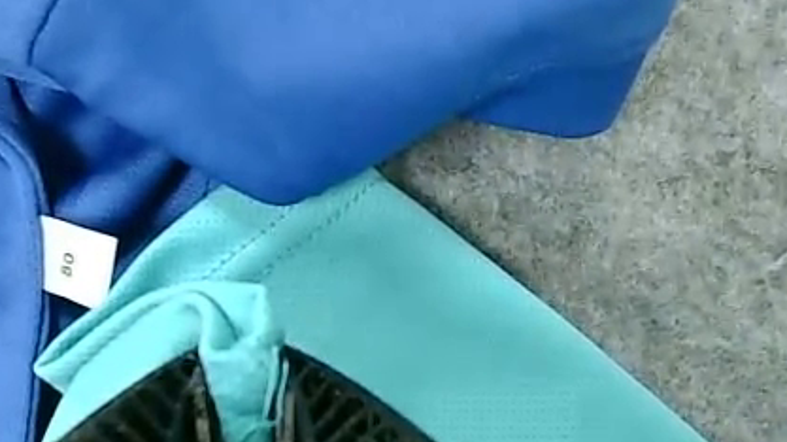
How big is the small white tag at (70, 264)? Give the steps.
Real size ≈ 1.3 cm
Endpoints: (61, 295), (82, 228)
Size in the image = √((82 - 61)² + (295 - 228)²) = 70 px
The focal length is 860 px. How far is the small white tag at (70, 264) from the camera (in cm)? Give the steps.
Distance = focal length · real size / size in the image = 860 · 1.3 / 70 = 16.0 cm
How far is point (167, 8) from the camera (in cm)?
13.3
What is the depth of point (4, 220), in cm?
15.9
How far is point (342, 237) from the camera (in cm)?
15.9
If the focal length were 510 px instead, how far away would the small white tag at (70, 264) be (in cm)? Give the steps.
Distance = focal length · real size / size in the image = 510 · 1.3 / 70 = 9.5 cm
